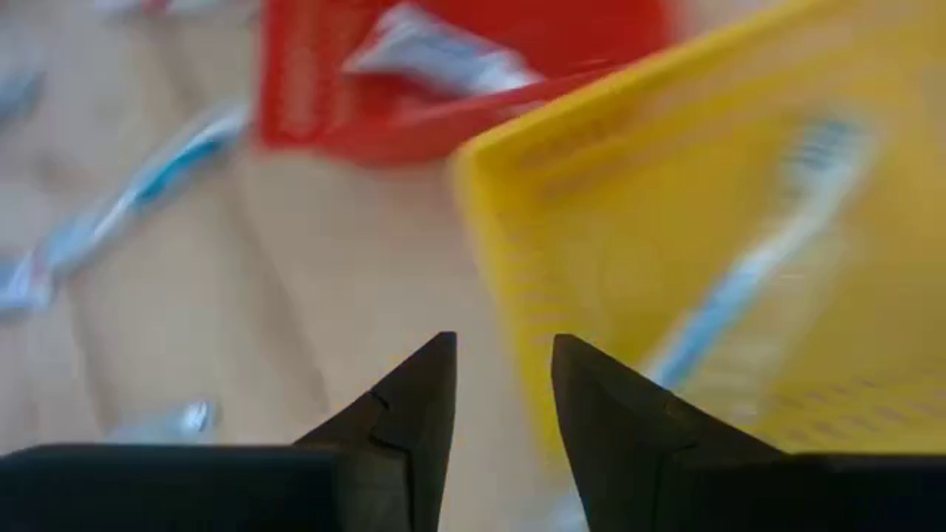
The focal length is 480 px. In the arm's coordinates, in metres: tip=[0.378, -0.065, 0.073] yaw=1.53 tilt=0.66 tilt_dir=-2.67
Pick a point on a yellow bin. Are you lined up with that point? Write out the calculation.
Yellow bin: pixel (615, 189)
Where the gripper would land, going straight down: (572, 357)
Offset right in the picture ≈ 0.019 m
Offset up in the picture ≈ 0.062 m
Picture right, in the arm's axes = (cos(yaw), sin(yaw)) = (cos(1.53), sin(1.53)) = (0.041, 0.999)
Picture up, in the arm's axes = (-sin(yaw), cos(yaw)) = (-0.999, 0.041)
Move = offset right × picture right + offset up × picture up = 0.019 × (0.041, 0.999) + 0.062 × (-0.999, 0.041) = (-0.061, 0.022) m
Target = tip + move = (0.378, -0.065) + (-0.061, 0.022) = (0.317, -0.043) m
Length of the move = √((-0.061)² + 0.022²) = 0.065 m
Lined up (within 0.02 m)? 0.065 ≥ 0.02, so no
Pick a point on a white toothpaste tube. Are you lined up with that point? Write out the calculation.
White toothpaste tube: pixel (422, 49)
Where the gripper would land, going straight down: (572, 357)
Offset right in the picture ≈ -0.055 m
Offset up in the picture ≈ 0.131 m
Picture right, in the arm's axes = (cos(yaw), sin(yaw)) = (cos(1.53), sin(1.53)) = (0.041, 0.999)
Picture up, in the arm's axes = (-sin(yaw), cos(yaw)) = (-0.999, 0.041)
Move = offset right × picture right + offset up × picture up = -0.055 × (0.041, 0.999) + 0.131 × (-0.999, 0.041) = (-0.133, -0.050) m
Target = tip + move = (0.378, -0.065) + (-0.133, -0.050) = (0.245, -0.115) m
Length of the move = √((-0.133)² + (-0.050)²) = 0.142 m
Lined up (within 0.02 m)? 0.142 ≥ 0.02, so no
